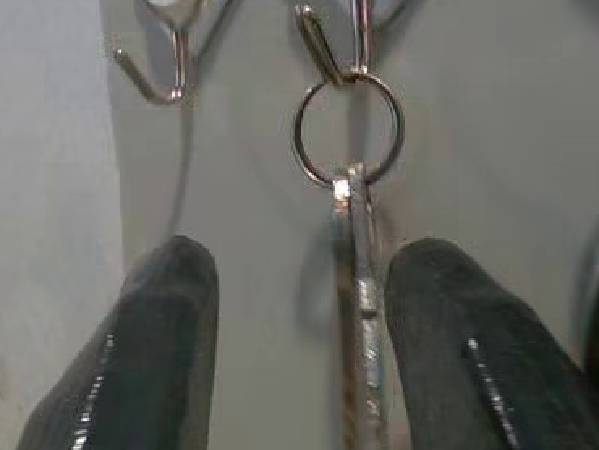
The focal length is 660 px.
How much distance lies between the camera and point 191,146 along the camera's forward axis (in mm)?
198

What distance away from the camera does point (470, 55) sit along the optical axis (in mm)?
126

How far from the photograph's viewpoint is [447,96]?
13.0 centimetres

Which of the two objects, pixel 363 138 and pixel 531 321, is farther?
pixel 363 138

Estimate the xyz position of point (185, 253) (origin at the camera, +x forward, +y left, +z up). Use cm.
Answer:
(9.2, 1.6, -0.4)

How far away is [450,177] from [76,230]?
185 mm

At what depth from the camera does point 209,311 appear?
0.08 metres

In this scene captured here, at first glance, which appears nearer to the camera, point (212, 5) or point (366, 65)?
point (366, 65)

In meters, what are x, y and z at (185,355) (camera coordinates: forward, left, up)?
(0.067, 0.012, -0.014)

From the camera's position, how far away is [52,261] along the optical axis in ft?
0.96

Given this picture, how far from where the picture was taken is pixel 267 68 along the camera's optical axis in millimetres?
169

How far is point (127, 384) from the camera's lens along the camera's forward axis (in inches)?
2.44

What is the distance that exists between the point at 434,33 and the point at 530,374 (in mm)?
81

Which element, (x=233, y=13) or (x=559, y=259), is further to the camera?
(x=233, y=13)

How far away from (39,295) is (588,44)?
0.898 feet

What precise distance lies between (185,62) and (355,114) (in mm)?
63

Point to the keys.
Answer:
(360, 337)

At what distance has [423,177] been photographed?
13.6 centimetres
